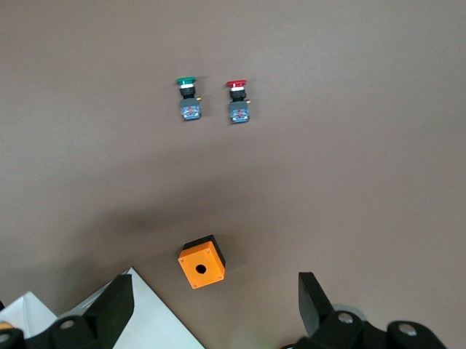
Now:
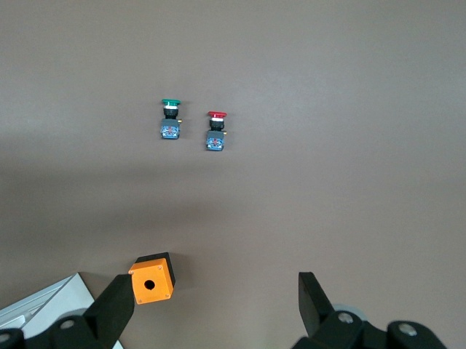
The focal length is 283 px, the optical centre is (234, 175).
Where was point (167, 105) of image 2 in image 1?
[182, 85]
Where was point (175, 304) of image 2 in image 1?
[230, 283]
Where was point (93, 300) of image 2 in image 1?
[151, 290]
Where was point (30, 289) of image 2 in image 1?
[93, 287]
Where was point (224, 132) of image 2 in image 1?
[247, 101]
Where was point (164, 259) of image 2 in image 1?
[210, 242]
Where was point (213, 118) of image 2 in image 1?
[233, 88]
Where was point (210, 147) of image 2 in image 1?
[235, 120]
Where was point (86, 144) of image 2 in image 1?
[111, 141]
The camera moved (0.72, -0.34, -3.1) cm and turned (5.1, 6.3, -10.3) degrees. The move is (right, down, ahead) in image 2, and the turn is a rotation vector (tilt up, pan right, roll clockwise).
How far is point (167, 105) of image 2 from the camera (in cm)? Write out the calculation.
Same point in image 1: (182, 85)
Lens distortion: small
With the camera's turn undone = (182, 85) rotated by (-5.1, -6.3, 10.3) degrees = (166, 100)
Parallax in y = 100 − 105 = -5 px, too small to triangulate
Estimated depth ≈ 55.9 cm
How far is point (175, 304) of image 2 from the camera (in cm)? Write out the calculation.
Same point in image 1: (230, 283)
Lens distortion: small
With the camera's turn undone = (230, 283) rotated by (-5.1, -6.3, 10.3) degrees = (175, 309)
Parallax in y = 309 − 304 = 5 px, too small to triangulate
Estimated depth ≈ 66.2 cm
